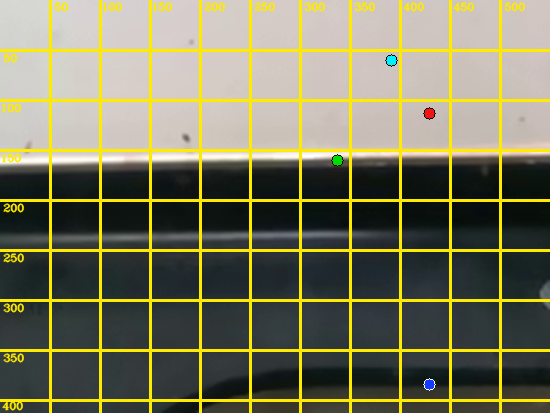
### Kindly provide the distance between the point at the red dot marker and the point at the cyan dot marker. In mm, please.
approximately 38 millimetres

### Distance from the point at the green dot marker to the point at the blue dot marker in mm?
approximately 168 millimetres

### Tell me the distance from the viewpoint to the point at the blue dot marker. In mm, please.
approximately 353 millimetres

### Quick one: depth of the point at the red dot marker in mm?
approximately 481 millimetres

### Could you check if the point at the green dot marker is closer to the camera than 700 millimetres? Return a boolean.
true

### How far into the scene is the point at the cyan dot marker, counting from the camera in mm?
approximately 471 millimetres

